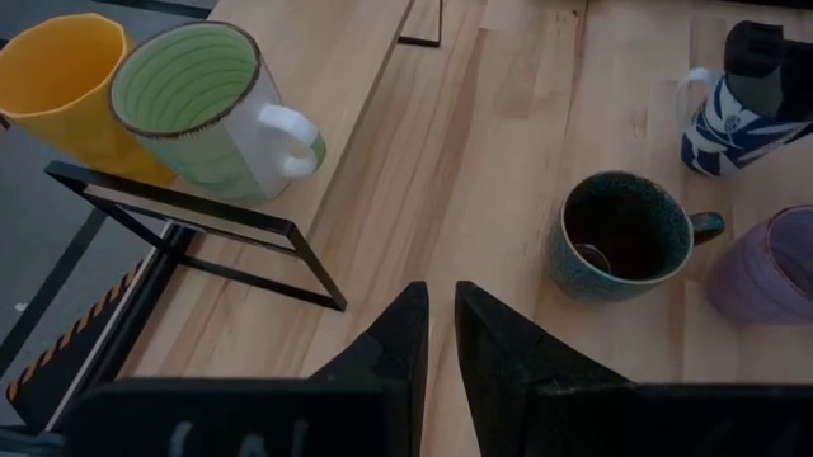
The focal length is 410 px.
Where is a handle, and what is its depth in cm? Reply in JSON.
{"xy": [281, 118], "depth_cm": 23.7}
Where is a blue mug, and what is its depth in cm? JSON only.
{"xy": [732, 135], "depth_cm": 38.6}
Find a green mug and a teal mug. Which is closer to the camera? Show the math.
Green mug: at (196, 102), depth ≈ 26.9 cm
Teal mug: at (625, 234), depth ≈ 38.4 cm
Depths: 26.9 < 38.4
Answer: green mug
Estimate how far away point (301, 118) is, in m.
0.239
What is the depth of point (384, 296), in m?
0.426
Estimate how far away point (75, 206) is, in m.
1.524
